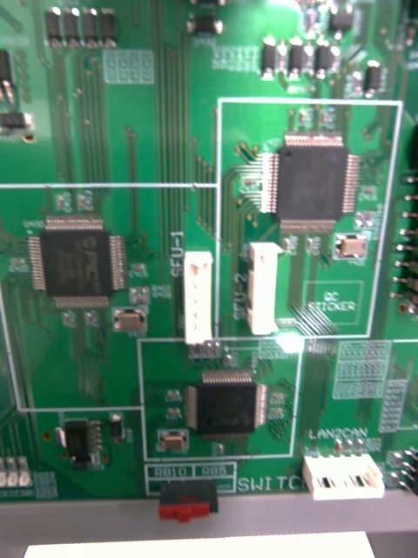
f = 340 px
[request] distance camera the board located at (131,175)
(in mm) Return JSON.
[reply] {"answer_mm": 47}
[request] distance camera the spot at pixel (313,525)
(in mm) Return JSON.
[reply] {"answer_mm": 67}
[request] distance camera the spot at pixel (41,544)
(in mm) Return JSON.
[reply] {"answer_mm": 65}
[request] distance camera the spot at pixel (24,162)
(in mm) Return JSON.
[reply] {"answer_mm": 46}
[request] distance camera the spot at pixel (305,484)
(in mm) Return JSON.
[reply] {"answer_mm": 64}
